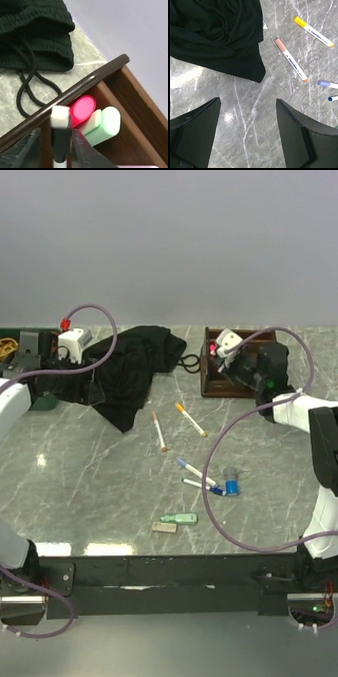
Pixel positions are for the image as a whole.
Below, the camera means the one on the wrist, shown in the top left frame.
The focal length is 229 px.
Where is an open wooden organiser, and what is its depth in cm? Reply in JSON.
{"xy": [146, 124], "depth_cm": 20.4}
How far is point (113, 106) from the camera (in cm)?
17.8
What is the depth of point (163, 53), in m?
0.33
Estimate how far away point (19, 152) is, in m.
0.10
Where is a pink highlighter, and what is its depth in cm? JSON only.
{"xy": [82, 107], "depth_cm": 17.9}
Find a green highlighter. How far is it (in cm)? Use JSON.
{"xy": [108, 123], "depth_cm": 16.7}
